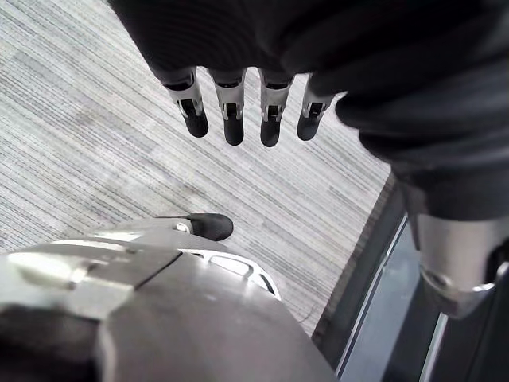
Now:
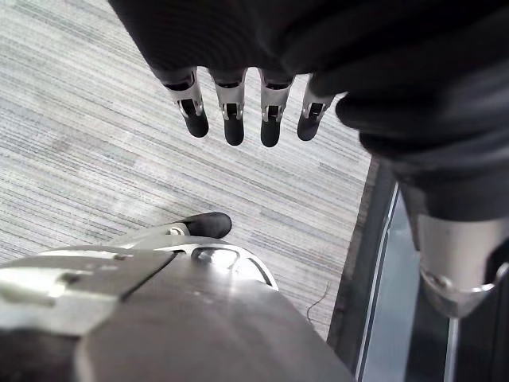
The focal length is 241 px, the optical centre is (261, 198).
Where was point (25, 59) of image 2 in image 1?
[66, 26]
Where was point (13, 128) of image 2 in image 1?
[40, 92]
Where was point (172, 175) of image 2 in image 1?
[185, 170]
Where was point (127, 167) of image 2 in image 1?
[144, 153]
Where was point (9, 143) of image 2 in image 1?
[33, 106]
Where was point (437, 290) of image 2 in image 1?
on the gripper
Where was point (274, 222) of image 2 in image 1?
[274, 235]
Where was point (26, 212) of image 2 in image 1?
[37, 176]
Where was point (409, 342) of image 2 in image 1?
[380, 381]
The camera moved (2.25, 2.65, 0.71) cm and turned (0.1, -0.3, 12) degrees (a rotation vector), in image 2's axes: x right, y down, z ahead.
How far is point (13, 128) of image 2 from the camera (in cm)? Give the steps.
In image 1: (40, 92)
Lens distortion: small
Without the rotation = (40, 92) rotated by (-0.1, 0.3, -12) degrees = (25, 141)
Disparity in y = 141 - 128 = 13 px
Pixels from centre = 141 - 198 = -57 px
Depth = (focal length · move down - pixels from centre · move ahead) / disparity = (241 · 2.65 - (-57) · 0.71) / 13 = (638.65 - (-40.47)) / 13 = 679.12 / 13 = 52.2 cm
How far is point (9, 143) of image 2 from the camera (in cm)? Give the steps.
In image 1: (33, 106)
Lens distortion: small
Without the rotation = (33, 106) rotated by (-0.1, 0.3, -12) degrees = (21, 156)
Disparity in y = 156 - 143 = 13 px
Pixels from centre = 156 - 198 = -42 px
Depth = (focal length · move down - pixels from centre · move ahead) / disparity = (241 · 2.65 - (-42) · 0.71) / 13 = (638.65 - (-29.82)) / 13 = 668.47 / 13 = 51.4 cm
